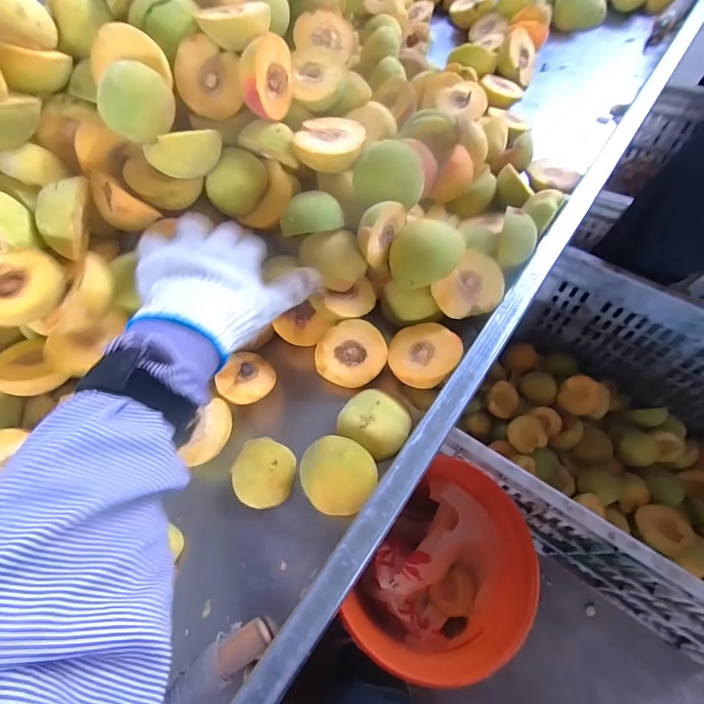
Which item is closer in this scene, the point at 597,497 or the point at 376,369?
the point at 376,369

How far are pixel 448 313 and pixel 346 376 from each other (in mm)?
110

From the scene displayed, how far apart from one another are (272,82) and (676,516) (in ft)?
2.449

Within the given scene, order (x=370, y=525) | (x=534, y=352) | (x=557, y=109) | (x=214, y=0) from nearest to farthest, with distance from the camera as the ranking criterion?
1. (x=370, y=525)
2. (x=214, y=0)
3. (x=557, y=109)
4. (x=534, y=352)

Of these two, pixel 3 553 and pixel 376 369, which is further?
pixel 376 369

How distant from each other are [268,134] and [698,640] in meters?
0.806

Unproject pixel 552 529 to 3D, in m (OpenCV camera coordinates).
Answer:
(0.272, 0.240, 0.548)

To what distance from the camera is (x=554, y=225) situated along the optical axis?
0.406 m

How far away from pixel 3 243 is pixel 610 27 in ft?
2.853

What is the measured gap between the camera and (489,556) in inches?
21.02

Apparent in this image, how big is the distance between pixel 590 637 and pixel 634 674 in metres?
0.074

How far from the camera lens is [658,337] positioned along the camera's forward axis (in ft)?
2.002

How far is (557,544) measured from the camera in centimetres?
58.9

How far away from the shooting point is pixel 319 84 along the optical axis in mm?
391

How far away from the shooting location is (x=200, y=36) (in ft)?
1.100

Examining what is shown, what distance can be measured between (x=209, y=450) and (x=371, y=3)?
26.07 inches

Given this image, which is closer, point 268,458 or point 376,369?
point 268,458

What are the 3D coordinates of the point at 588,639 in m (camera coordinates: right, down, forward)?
(0.347, 0.421, 0.592)

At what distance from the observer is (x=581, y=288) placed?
2.077 feet

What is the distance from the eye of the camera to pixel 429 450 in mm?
304

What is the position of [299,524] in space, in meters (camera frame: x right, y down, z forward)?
(-0.063, 0.209, 0.492)

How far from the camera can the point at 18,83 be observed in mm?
323

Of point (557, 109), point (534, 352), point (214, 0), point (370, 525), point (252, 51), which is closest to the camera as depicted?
point (370, 525)
